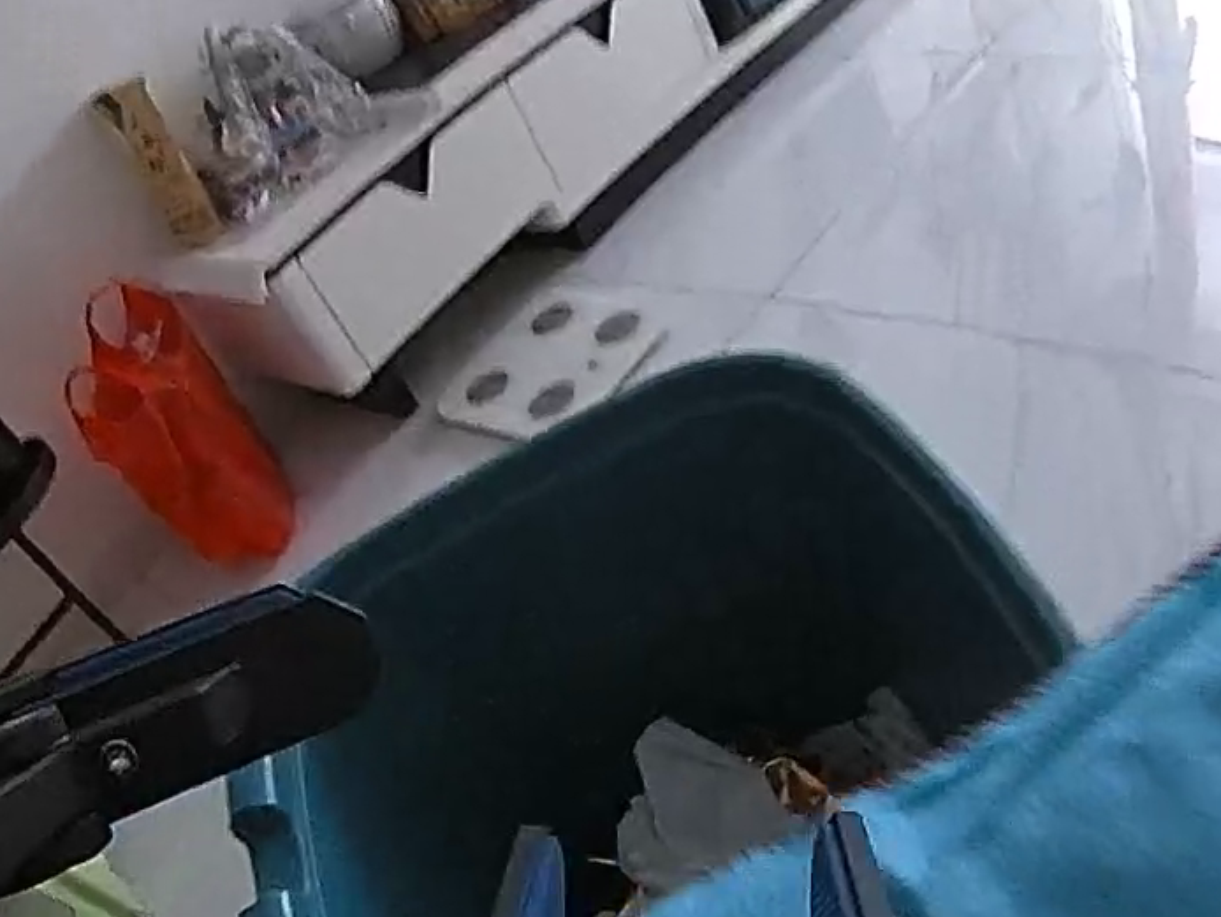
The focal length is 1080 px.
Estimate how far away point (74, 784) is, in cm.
11.6
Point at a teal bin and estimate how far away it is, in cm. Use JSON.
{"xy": [725, 553], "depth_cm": 34.7}
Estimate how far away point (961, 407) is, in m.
1.221
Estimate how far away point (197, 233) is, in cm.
136.3
